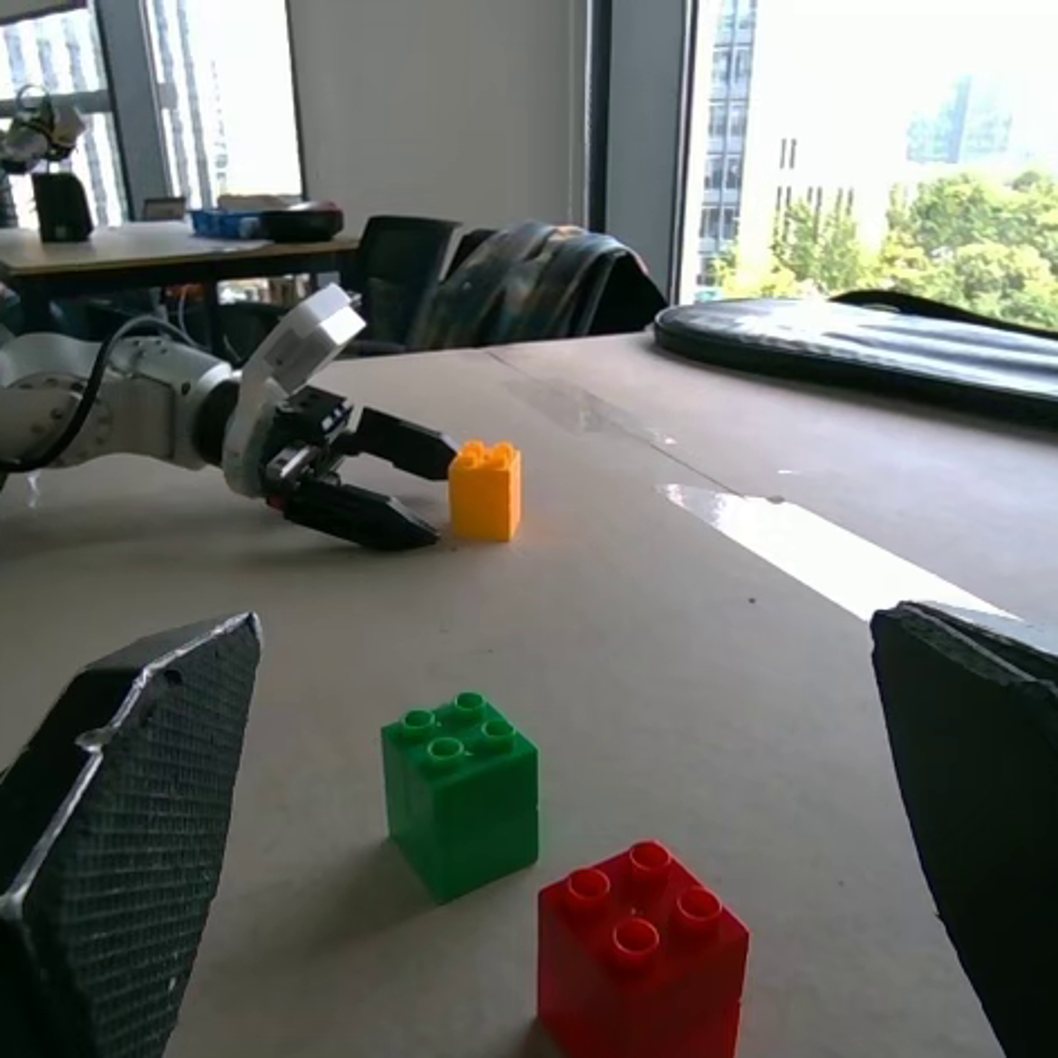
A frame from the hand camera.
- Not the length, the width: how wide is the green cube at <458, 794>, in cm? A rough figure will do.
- 4 cm
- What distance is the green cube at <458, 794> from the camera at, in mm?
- 215 mm
